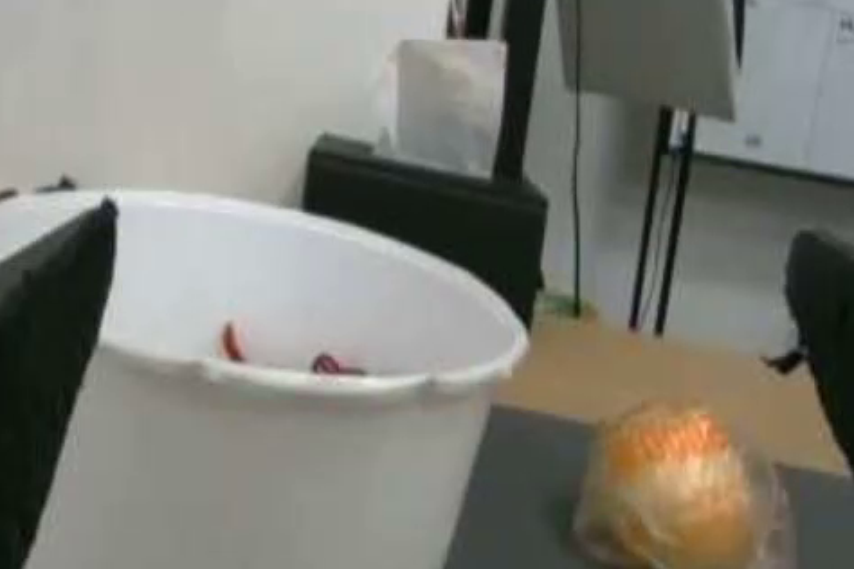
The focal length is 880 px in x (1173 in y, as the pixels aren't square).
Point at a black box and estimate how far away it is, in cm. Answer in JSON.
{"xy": [469, 222], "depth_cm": 72.0}
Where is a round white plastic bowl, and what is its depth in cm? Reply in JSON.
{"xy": [247, 519], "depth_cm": 28.8}
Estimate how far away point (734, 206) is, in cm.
297.9
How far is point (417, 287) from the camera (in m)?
0.45
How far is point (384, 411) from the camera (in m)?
0.29
